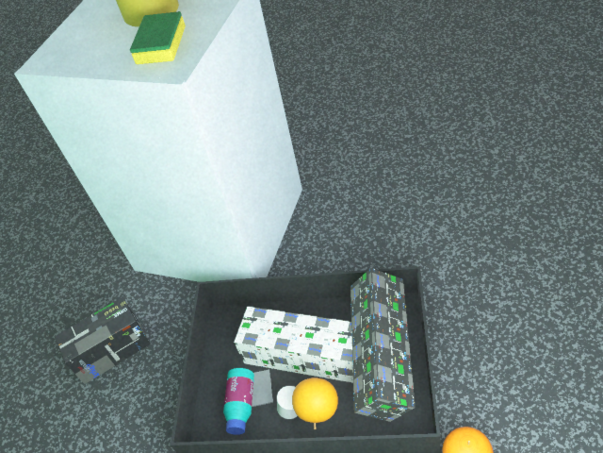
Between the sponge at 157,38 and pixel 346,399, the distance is 24.7 inches.
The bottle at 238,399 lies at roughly 38.7 inches from the camera.
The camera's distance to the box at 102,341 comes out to 41.8 inches.
